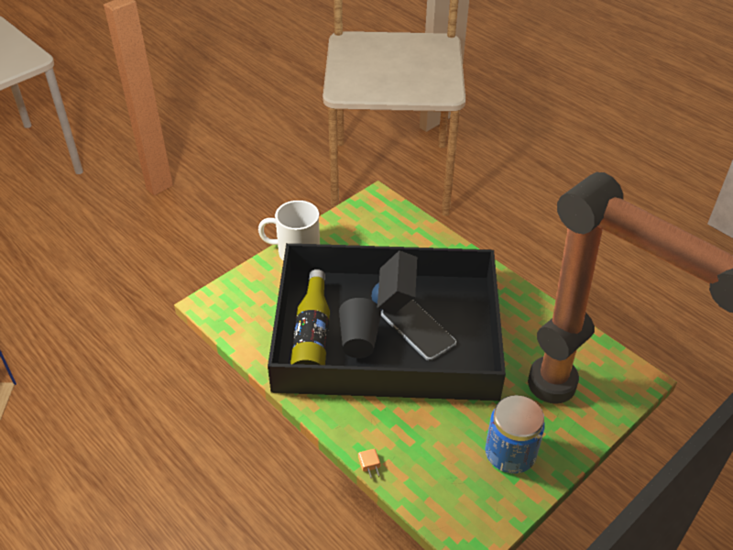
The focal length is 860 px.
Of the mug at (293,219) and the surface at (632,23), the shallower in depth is the mug at (293,219).
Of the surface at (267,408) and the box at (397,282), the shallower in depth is the box at (397,282).
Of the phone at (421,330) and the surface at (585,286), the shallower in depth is the surface at (585,286).
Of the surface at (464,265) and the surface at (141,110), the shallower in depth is the surface at (464,265).
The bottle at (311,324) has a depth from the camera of one hundred fifty-two centimetres.
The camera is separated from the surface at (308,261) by one hundred sixty-eight centimetres.
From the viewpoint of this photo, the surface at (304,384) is one hundred forty-eight centimetres away.
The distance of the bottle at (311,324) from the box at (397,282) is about seventeen centimetres.
